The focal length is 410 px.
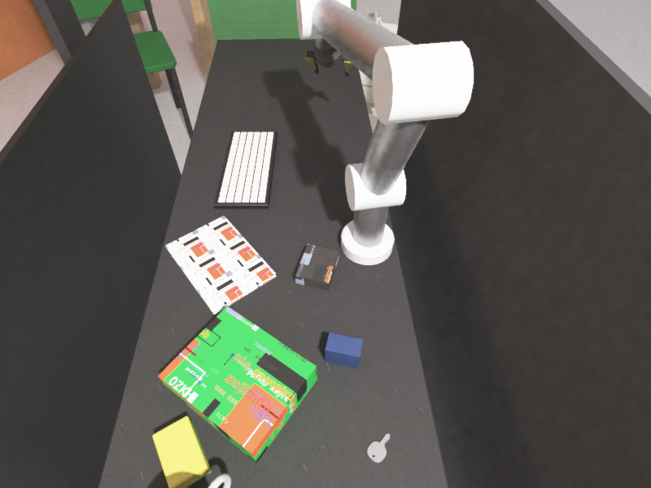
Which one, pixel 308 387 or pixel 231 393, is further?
pixel 308 387

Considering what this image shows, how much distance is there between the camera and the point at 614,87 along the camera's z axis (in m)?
0.489

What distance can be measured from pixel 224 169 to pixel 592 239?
32.49 inches

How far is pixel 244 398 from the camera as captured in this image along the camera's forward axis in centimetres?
63.4

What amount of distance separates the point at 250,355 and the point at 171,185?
1.469m

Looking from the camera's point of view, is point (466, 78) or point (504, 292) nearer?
point (466, 78)

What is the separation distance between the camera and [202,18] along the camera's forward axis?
2507mm

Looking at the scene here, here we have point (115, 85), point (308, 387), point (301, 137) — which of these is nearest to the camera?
point (308, 387)

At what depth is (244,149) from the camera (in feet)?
3.633

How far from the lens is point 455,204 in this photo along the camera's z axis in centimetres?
103.7

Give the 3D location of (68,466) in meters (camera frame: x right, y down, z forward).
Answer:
(-0.667, 0.579, 1.060)

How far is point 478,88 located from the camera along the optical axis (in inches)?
34.29

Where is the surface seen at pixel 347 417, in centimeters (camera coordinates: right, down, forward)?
(3.6, 28.7, 67.4)

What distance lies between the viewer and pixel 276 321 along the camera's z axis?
0.788 meters

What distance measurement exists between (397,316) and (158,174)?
1.379m

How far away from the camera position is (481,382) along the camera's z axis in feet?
3.002

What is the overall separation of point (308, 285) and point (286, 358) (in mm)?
194
